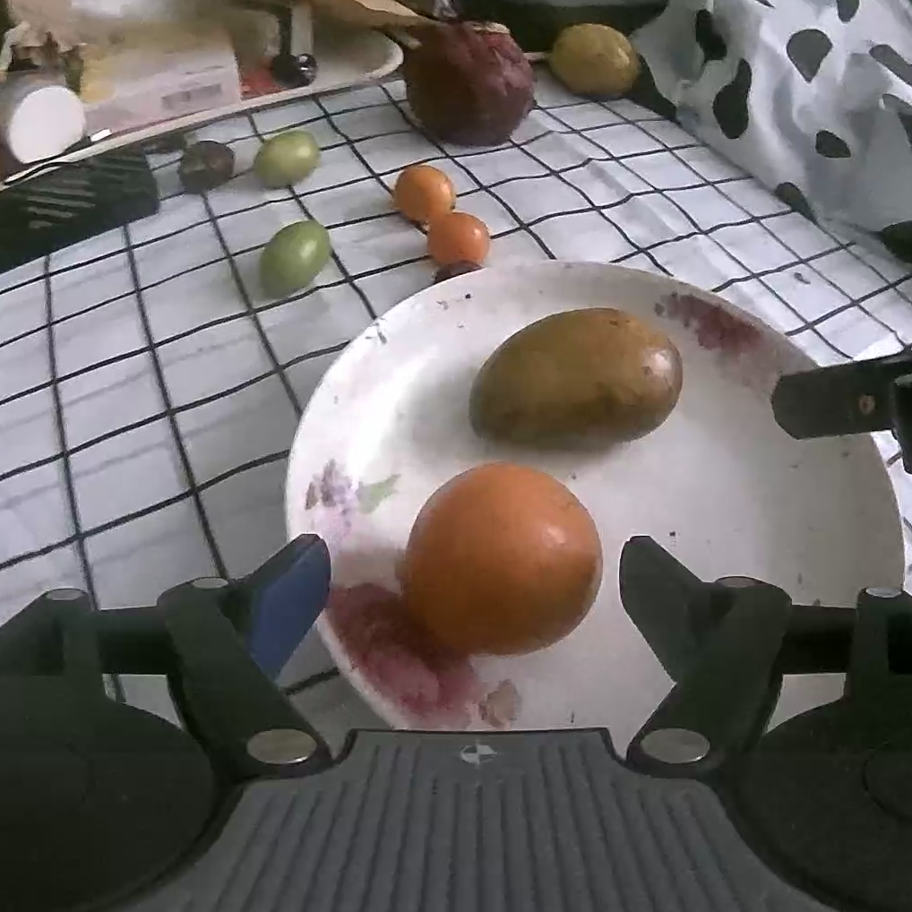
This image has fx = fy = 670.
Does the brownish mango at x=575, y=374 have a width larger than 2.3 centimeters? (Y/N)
Y
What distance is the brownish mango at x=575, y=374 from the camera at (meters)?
0.215 meters
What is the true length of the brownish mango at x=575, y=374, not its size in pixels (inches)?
2.8 inches
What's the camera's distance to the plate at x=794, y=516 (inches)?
8.6 inches
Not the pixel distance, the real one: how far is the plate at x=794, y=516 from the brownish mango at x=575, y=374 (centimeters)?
9.7 centimeters
